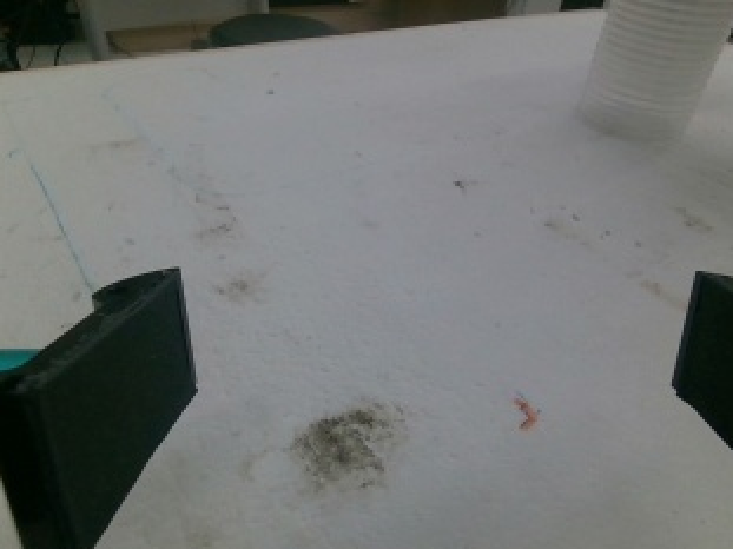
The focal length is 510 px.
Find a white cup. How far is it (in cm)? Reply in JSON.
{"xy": [663, 41], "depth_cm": 28.9}
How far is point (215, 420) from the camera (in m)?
0.14
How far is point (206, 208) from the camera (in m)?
0.22
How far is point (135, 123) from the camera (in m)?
0.28
